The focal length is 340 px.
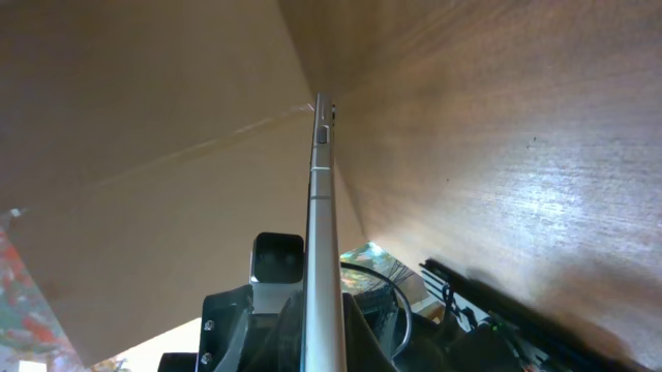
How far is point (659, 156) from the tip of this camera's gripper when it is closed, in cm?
23.1

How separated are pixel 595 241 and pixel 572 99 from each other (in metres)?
0.116

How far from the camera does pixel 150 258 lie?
2.729 feet

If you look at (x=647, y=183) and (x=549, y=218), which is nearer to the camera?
(x=647, y=183)

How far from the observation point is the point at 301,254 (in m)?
0.299

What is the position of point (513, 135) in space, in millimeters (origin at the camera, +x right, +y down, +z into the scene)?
(166, -44, 299)

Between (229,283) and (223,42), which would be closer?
(223,42)

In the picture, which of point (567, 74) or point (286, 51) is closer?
point (567, 74)

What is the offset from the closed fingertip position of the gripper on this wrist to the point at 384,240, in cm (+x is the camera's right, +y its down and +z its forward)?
(13.2, 9.4, 69.3)

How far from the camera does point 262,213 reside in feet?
2.865

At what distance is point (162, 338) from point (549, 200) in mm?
938

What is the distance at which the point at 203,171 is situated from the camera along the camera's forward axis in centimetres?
82.7

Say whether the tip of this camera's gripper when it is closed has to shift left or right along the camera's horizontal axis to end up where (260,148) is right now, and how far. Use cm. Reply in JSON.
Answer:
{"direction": "left", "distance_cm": 17.1}

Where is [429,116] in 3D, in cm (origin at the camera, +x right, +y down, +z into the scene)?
(12.5, -8.5, 41.1)

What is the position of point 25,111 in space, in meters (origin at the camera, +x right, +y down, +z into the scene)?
(-0.662, -0.162, 0.727)

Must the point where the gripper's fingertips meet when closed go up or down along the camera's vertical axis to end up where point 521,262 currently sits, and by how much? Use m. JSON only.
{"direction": "down", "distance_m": 0.048}

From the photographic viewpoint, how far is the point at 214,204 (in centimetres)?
84.4

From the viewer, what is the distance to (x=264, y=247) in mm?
293

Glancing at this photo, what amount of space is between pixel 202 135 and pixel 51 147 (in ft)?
1.071

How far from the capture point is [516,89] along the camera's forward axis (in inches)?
10.86

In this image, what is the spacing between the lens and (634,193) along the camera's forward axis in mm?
222

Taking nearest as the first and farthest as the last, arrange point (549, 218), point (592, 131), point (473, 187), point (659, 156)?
point (659, 156), point (592, 131), point (549, 218), point (473, 187)

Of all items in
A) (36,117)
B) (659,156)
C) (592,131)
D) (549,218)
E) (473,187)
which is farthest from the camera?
(36,117)

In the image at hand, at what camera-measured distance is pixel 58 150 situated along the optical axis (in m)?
0.753

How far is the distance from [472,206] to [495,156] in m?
0.089

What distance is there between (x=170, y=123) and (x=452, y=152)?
667mm

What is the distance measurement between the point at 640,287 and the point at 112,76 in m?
0.939
